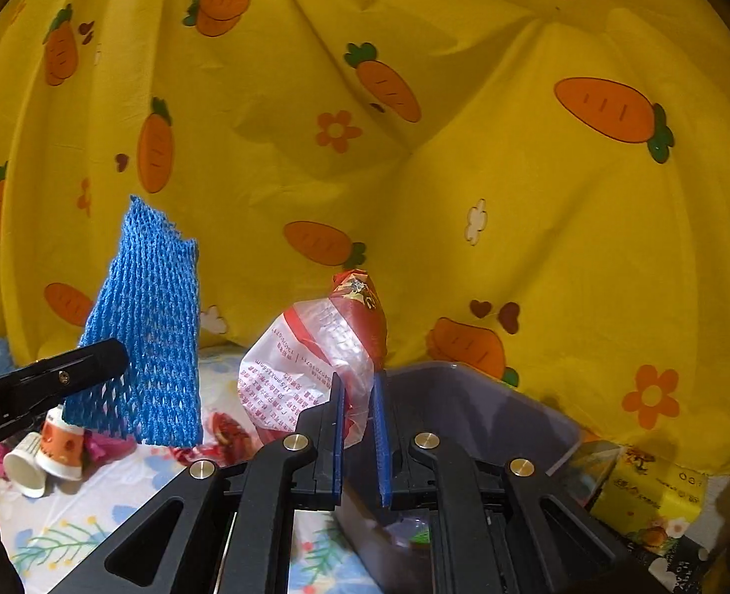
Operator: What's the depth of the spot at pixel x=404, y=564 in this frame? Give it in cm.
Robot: 13.0 cm
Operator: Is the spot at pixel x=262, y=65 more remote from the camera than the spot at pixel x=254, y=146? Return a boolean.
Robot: false
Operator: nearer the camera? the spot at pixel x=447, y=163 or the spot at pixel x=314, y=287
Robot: the spot at pixel x=447, y=163
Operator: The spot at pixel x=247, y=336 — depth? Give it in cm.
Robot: 53.8 cm
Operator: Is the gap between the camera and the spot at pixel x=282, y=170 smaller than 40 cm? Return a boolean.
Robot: false
